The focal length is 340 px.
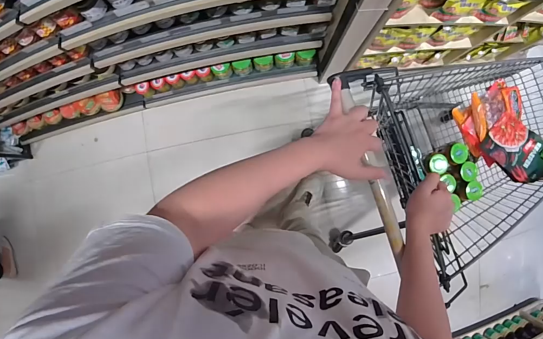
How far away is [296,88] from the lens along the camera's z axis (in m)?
1.426

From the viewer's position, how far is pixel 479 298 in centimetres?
145.3

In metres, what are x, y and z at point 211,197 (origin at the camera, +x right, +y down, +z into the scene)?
(-0.076, 0.035, 0.413)

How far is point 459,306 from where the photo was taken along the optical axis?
1.476 metres

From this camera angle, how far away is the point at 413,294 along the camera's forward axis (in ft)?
1.583

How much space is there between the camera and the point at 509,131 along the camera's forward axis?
34.87 inches

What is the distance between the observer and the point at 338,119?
0.539m

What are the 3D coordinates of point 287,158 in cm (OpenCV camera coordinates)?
(2.3, -1.6, 48.9)

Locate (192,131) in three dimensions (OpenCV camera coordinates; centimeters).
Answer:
(-35.1, -17.0, 145.1)

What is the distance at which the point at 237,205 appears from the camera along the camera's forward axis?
0.426 m

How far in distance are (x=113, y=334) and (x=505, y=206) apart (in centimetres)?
98.7

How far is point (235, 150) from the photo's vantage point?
144.6cm

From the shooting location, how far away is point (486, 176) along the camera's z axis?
1016 mm

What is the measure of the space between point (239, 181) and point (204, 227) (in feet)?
0.301

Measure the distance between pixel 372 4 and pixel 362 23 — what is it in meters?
0.116

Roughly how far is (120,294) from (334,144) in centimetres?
39.8
